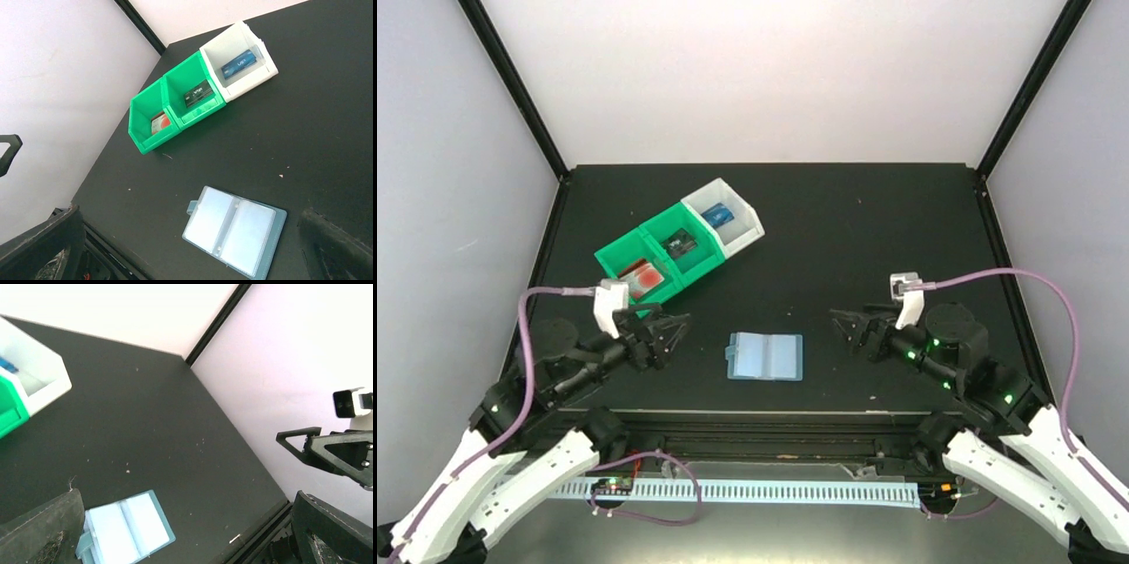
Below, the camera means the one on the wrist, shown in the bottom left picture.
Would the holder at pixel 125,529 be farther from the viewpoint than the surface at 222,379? Nope
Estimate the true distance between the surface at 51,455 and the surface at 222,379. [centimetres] It comes to 72.4 centimetres.
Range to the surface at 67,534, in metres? Close to 0.084 metres.
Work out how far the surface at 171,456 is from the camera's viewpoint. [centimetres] It's roughly 56.3 centimetres from the lens.
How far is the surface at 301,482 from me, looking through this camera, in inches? It's 30.6 inches away.
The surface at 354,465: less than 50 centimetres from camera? Yep
